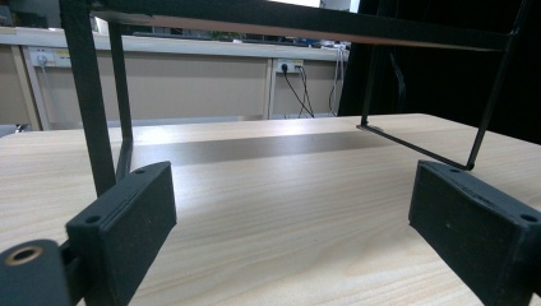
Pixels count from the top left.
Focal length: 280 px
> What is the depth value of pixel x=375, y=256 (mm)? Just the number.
202
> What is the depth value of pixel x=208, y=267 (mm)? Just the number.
182
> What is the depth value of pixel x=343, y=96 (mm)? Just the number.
1511
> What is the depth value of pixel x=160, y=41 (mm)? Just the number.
1243
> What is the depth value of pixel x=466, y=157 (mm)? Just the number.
420
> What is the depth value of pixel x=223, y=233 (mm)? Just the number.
215
